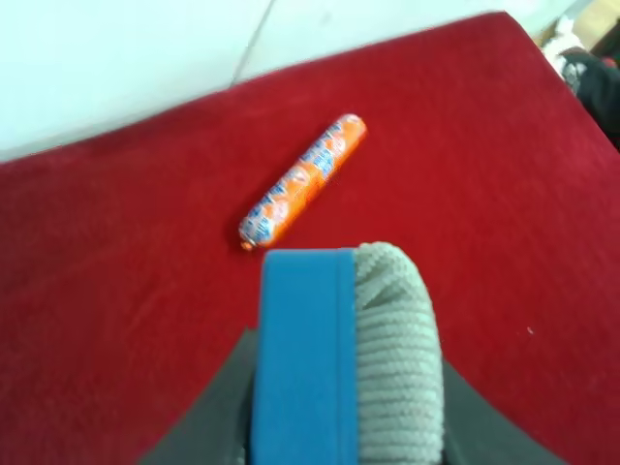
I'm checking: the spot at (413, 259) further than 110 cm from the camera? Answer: no
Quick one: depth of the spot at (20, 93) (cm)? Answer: 38.1 cm
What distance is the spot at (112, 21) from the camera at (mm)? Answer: 380 mm
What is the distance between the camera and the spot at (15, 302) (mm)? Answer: 357 mm
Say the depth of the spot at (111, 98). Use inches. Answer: 17.3 in
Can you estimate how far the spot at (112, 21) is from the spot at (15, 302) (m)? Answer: 0.185 m
